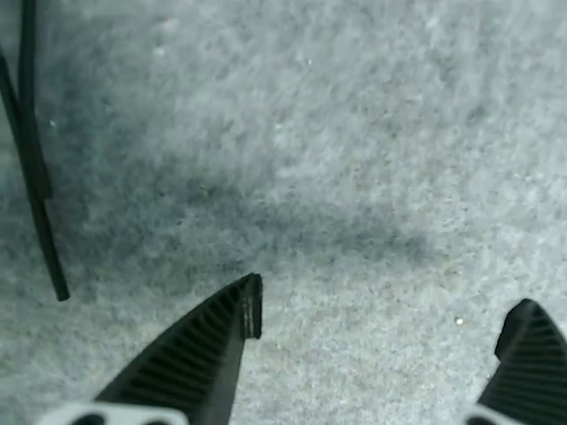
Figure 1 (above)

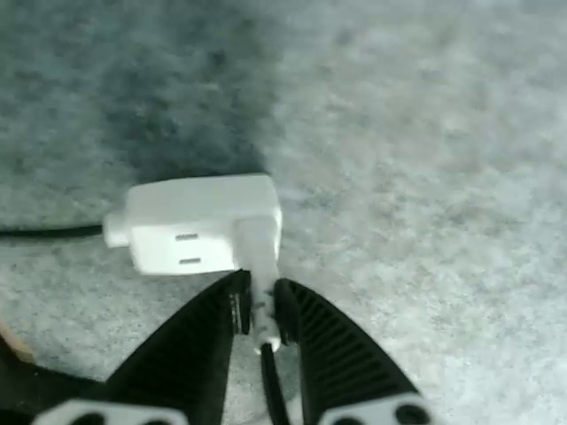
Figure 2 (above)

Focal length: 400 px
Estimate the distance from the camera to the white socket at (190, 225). 5.0in
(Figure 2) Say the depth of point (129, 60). 4.6in
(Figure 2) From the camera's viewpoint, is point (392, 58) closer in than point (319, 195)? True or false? true
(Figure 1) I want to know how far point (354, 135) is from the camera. 5.2in
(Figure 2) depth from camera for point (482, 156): 5.3in
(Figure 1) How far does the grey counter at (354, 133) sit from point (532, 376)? 3.2in
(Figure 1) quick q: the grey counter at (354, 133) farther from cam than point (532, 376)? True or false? true
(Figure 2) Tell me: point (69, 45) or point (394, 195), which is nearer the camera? point (69, 45)
